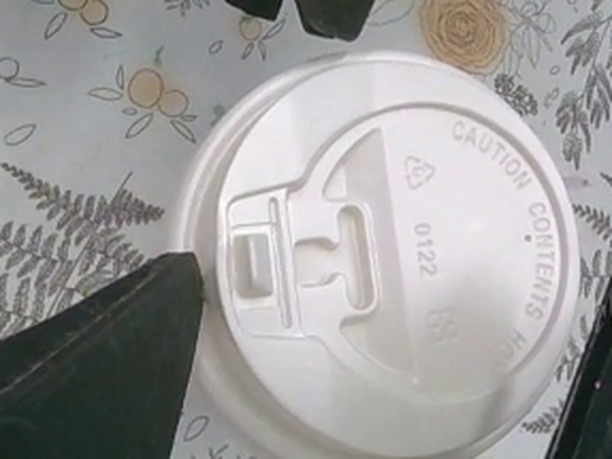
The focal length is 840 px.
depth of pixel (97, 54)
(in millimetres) Approx. 276 millimeters.
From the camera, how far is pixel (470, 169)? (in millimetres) Approx. 172 millimeters.
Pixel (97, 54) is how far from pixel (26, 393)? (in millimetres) Approx. 203 millimeters.
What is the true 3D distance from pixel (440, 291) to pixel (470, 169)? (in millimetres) Approx. 27 millimeters.
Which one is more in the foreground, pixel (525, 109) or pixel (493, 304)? Pixel (493, 304).
